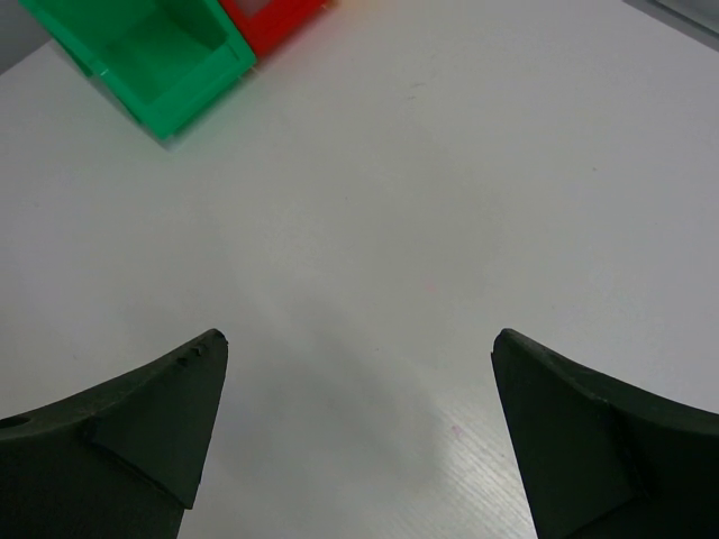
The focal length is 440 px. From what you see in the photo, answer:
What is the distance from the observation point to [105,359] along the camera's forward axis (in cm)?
35.2

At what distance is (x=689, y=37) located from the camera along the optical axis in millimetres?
421

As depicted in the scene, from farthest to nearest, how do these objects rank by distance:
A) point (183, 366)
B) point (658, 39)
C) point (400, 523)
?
point (658, 39)
point (400, 523)
point (183, 366)

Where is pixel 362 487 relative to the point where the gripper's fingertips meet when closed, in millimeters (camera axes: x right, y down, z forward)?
(0, 128, 160)

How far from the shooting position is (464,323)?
34.2 cm

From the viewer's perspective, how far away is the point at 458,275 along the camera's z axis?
0.356 meters

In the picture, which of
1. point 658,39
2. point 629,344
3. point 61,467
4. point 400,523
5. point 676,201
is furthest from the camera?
point 658,39

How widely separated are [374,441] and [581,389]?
0.250 meters

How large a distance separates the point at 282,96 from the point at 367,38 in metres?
0.108

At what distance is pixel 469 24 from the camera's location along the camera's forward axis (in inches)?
17.52

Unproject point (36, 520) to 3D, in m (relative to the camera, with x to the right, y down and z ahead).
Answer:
(-0.048, 0.036, 0.064)

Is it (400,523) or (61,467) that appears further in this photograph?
(400,523)

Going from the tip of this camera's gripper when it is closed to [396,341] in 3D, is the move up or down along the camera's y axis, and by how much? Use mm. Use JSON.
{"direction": "down", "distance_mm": 30}

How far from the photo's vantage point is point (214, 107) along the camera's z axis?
0.432 metres

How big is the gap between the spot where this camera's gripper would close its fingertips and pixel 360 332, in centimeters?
19.9

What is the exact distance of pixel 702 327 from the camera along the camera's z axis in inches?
12.95

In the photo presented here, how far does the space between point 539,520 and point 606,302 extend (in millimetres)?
273

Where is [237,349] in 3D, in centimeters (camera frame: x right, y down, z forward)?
(-10.0, 6.1, 34.8)

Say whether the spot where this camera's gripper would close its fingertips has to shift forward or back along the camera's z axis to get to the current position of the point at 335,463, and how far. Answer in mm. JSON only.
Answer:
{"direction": "forward", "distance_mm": 166}

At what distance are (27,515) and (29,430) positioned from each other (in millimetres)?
13

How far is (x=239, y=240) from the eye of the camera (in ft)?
1.248

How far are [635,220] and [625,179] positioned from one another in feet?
0.130

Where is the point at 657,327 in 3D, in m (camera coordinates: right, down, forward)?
(0.222, 0.042, 0.331)

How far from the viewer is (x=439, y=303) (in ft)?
1.147

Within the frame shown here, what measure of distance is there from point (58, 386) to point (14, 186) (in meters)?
0.208

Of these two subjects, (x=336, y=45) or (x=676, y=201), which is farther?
(x=336, y=45)

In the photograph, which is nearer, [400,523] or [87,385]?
[400,523]
